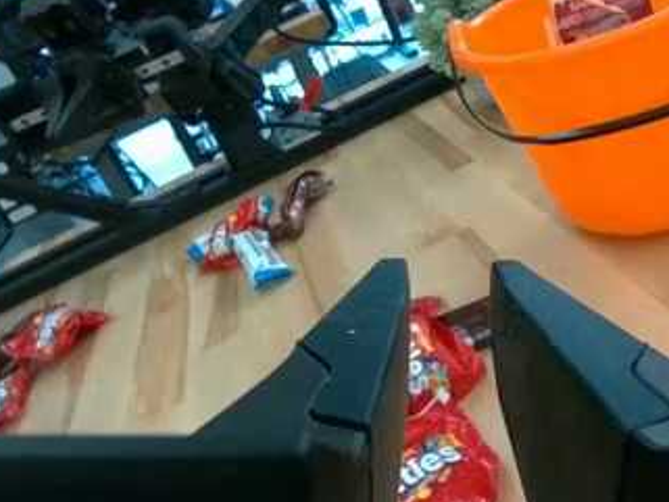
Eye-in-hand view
**Question:** Should the arm shift up or down, in the image from its camera, to be aimed at the red packet at 449,461? Return JSON.
**Answer:** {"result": "down"}

**Question:** Figure out the distance from the fingertips to the orange bucket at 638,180. Use metres. Return JSON.
**Answer:** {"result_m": 0.270}

**Question:** Going 0.06 m along the direction the fingers point: short of the red packet at 449,461 still? Return JSON.
**Answer:** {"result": true}

